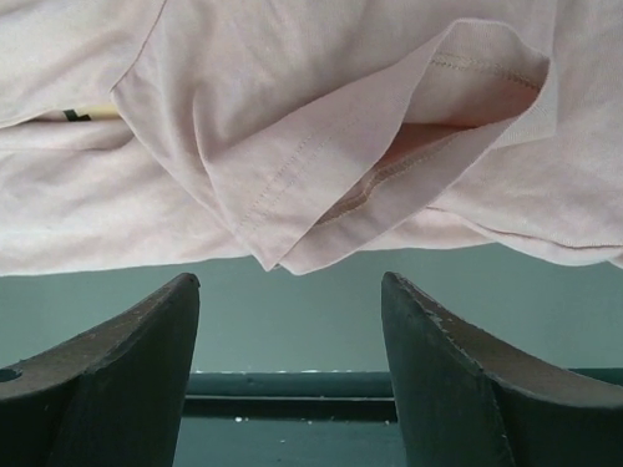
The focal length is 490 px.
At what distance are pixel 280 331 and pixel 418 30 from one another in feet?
0.603

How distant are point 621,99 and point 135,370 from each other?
17.9cm

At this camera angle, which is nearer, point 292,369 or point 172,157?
point 172,157

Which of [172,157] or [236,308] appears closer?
[172,157]

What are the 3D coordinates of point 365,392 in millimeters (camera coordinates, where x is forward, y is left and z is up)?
(314, -34, -101)

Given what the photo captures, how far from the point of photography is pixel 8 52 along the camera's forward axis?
0.755ft

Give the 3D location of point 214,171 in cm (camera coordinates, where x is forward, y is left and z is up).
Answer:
(20.0, 4.0, 2.6)

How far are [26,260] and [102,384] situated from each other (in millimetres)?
265

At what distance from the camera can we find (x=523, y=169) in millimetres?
192

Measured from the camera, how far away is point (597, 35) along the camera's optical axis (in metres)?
0.167

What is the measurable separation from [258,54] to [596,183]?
0.140m

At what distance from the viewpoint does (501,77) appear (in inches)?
6.71

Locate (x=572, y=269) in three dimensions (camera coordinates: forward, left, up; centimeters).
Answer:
(23.0, -12.2, -1.7)

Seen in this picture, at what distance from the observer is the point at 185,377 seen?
13.2cm

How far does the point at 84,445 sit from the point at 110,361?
0.049 ft

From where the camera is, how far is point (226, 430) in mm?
346

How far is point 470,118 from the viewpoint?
185mm

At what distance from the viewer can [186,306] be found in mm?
133

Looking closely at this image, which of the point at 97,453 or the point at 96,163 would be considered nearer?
the point at 97,453

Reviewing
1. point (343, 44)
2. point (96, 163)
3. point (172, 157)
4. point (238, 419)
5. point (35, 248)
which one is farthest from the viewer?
point (238, 419)

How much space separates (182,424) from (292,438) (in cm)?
8.3

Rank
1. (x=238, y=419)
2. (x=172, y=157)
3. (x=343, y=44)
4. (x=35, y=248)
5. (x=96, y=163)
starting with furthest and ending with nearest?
(x=238, y=419) → (x=35, y=248) → (x=96, y=163) → (x=172, y=157) → (x=343, y=44)

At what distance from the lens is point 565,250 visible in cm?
19.8
